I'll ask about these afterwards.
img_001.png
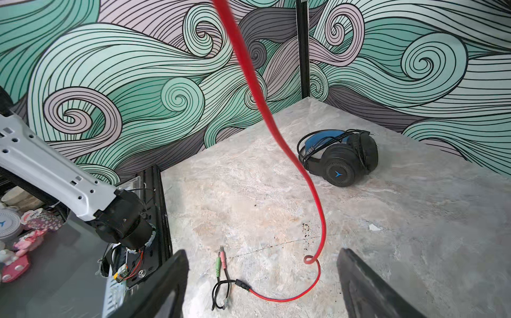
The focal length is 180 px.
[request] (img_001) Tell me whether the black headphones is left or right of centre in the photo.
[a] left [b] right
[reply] b
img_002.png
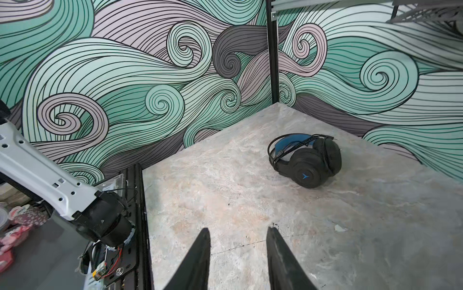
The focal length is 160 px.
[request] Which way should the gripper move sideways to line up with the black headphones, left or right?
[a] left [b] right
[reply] b
